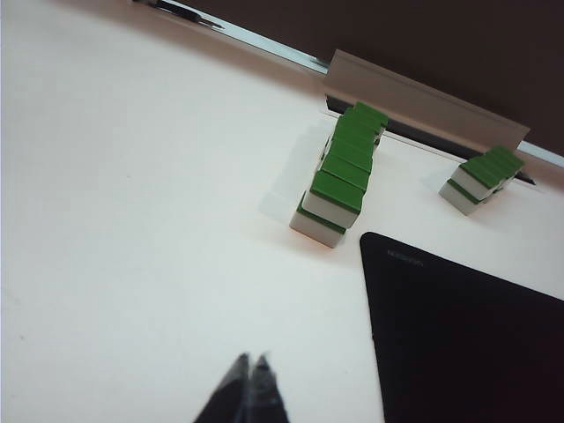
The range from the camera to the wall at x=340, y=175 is 33.6 cm.
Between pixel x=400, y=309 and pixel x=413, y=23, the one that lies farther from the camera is pixel x=413, y=23.
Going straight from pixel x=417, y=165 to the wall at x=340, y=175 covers 23.6 cm.
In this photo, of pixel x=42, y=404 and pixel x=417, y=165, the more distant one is pixel x=417, y=165.
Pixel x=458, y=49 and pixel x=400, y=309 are 50.2 cm apart.
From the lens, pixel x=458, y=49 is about 63.4 cm away.
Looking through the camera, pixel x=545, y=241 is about 50.6 cm away.
